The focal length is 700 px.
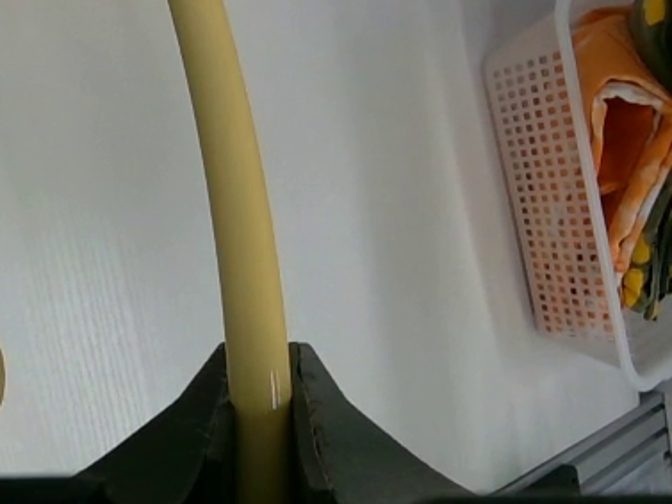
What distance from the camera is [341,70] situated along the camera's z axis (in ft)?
1.764

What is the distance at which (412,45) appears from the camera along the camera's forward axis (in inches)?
23.45

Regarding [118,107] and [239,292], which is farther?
[118,107]

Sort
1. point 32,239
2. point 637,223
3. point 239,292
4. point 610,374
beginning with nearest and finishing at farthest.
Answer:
point 239,292, point 32,239, point 637,223, point 610,374

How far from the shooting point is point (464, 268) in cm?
62.5

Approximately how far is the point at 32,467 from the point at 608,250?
465 mm

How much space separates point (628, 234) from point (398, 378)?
22.3 cm

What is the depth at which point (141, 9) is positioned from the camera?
426 mm

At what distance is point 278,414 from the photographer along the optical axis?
4.24 inches

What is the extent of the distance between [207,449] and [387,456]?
0.075 feet

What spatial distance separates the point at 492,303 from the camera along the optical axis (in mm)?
650

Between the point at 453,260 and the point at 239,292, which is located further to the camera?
the point at 453,260

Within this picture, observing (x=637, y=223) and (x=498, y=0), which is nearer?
(x=637, y=223)

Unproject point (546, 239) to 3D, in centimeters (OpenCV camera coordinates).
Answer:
(18.7, -1.1, 64.8)

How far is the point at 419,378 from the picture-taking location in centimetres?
57.9

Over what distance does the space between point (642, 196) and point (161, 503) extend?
1.895 feet

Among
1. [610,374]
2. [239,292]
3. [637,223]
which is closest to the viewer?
[239,292]

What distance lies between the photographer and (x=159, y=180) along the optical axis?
428 mm

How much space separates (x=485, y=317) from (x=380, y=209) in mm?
159

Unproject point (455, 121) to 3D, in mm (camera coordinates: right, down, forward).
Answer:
(103, -114, 627)

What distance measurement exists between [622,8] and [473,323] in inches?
11.62

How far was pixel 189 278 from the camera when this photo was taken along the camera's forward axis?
0.439 m

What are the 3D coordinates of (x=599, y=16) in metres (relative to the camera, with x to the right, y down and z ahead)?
(0.220, -0.198, 0.615)
